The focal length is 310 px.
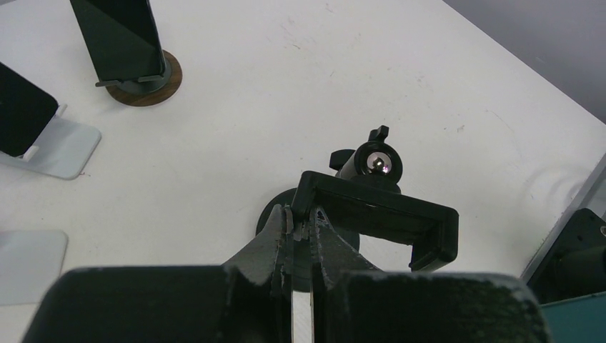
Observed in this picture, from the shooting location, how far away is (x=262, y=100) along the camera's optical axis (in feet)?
1.338

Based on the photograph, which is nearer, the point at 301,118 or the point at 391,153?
the point at 391,153

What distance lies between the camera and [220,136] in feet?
1.241

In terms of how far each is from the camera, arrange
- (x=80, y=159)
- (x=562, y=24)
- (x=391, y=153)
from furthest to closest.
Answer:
(x=562, y=24) > (x=80, y=159) > (x=391, y=153)

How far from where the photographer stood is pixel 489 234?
0.374 meters

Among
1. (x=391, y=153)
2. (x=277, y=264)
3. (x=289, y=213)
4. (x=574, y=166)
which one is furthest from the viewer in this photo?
(x=574, y=166)

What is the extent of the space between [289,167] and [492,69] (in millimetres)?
376

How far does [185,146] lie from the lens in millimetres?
367

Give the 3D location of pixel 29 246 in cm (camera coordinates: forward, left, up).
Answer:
(29.6, 26.8, -6.9)

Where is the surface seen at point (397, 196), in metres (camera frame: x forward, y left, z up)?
(0.139, -0.041, -0.010)

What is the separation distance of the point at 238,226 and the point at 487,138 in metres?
0.359

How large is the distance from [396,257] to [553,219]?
22.7cm

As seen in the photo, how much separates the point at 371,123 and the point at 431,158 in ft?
0.297

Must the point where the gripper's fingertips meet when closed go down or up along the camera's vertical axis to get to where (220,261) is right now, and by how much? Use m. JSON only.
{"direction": "down", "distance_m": 0.072}

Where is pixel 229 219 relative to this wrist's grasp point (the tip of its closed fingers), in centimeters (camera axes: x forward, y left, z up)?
(18.9, 8.3, -3.0)

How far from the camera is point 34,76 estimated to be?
1.230ft

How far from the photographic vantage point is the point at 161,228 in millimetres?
325

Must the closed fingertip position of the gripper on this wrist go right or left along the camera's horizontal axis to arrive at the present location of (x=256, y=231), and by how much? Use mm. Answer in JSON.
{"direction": "left", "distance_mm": 53}

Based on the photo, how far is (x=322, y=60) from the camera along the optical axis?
17.74 inches

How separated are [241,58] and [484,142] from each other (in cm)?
35.9

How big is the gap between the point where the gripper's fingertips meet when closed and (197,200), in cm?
22.7

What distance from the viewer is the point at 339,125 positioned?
16.05 inches

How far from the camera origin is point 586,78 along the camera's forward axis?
49.6 centimetres

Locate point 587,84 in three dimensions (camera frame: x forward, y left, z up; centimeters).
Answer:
(50.0, -45.8, 14.6)

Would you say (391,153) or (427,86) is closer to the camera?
(391,153)

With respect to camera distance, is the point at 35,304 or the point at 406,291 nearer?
the point at 406,291

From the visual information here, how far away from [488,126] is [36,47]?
617mm
